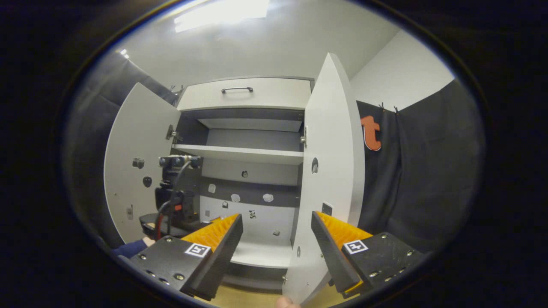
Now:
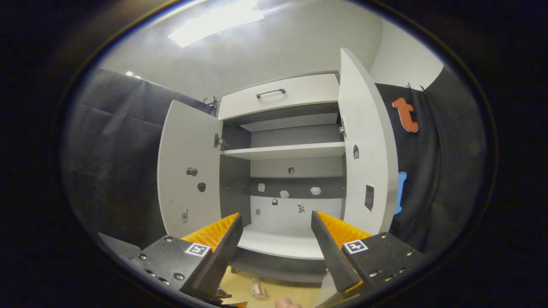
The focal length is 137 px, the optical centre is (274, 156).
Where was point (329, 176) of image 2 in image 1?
[283, 184]
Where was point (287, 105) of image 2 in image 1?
[251, 106]
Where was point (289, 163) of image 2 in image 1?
[243, 166]
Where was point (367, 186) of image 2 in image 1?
[324, 203]
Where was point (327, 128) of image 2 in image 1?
[288, 136]
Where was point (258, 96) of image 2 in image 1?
[224, 91]
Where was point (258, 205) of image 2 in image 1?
[208, 206]
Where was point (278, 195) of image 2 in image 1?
[229, 198]
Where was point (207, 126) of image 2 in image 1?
[164, 116]
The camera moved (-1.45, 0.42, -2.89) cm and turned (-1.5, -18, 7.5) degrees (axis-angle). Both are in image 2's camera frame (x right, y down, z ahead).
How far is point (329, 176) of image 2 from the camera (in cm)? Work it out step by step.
Same point in image 1: (283, 184)
Lens distortion: small
With the camera's turn undone = (283, 184) rotated by (1.5, 18, -7.5) degrees = (332, 178)
Disparity in x = 332 − 329 = 3 px, too small to triangulate
Depth ≈ 67.9 cm
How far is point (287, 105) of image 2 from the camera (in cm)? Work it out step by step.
Same point in image 1: (251, 106)
Lens distortion: too large to triangulate
Depth ≈ 43.0 cm
